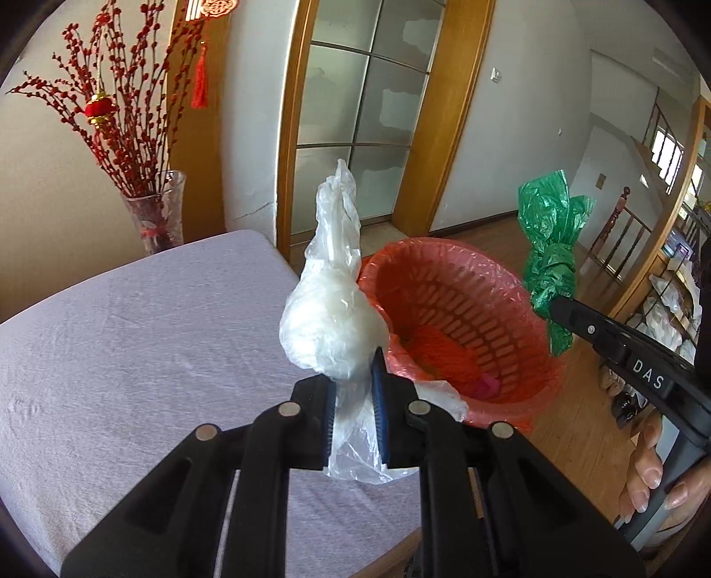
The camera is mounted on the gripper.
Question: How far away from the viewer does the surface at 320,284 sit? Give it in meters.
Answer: 0.116 meters.

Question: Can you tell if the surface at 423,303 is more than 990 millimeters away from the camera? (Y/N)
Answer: N.

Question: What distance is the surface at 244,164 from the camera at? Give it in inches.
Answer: 29.8 inches.

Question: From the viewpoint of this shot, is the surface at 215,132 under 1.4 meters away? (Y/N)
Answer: Y.

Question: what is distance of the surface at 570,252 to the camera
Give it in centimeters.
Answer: 14.7 centimeters.

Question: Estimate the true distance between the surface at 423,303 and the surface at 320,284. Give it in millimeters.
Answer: 374 millimeters.

